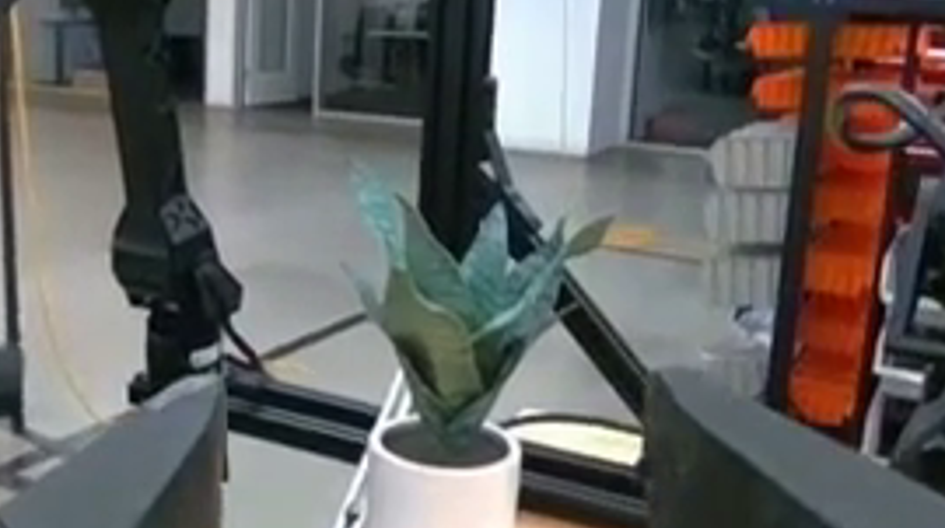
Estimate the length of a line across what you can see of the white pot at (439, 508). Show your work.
True size ≈ 9.3 cm
Edge pixels: (364, 497), (514, 509)
Size in the image = √((514 - 364)² + (509 - 497)²) = 150 px
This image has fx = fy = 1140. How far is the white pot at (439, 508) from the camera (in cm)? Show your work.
Distance = focal length · true size / size in the image = 1140 · 9.3 / 150 = 70.7 cm
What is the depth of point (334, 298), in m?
4.019
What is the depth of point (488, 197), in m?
0.772
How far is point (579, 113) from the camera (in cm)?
564.9
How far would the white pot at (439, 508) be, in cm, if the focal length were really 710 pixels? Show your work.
Distance = focal length · true size / size in the image = 710 · 9.3 / 150 = 44.0 cm
